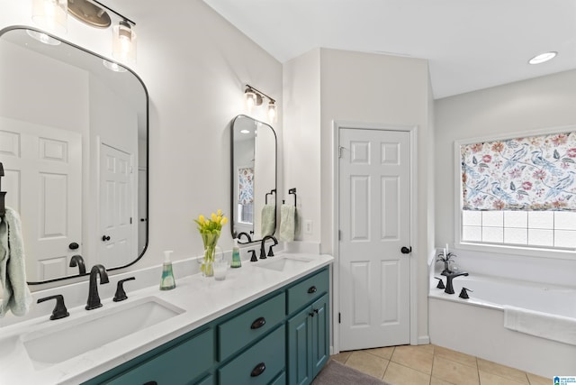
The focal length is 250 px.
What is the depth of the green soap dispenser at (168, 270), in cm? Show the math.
Edges: (167, 250), (167, 290)
Actual size ≈ 21.6 cm
Size in pixels = 290 − 250 = 40 px
Distance = focal length × actual size ÷ size in pixels = 250 × 21.6 ÷ 40 = 135.0 cm
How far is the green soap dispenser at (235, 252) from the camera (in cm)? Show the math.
Edges: (236, 239), (235, 268)
Actual size ≈ 20.9 cm
Size in pixels = √((236 − 235)² + (268 − 239)²) = 29 px
Distance = focal length × actual size ÷ size in pixels = 250 × 20.9 ÷ 29 = 180.2 cm
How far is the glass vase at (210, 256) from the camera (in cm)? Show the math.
Edges: (210, 232), (210, 276)
Actual size ≈ 28.2 cm
Size in pixels = 276 − 232 = 44 px
Distance = focal length × actual size ÷ size in pixels = 250 × 28.2 ÷ 44 = 160.2 cm
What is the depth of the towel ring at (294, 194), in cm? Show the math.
Edges: (294, 187), (295, 208)
Actual size ≈ 19.7 cm
Size in pixels = √((295 − 294)² + (208 − 187)²) = 21 px
Distance = focal length × actual size ÷ size in pixels = 250 × 19.7 ÷ 21 = 234.5 cm
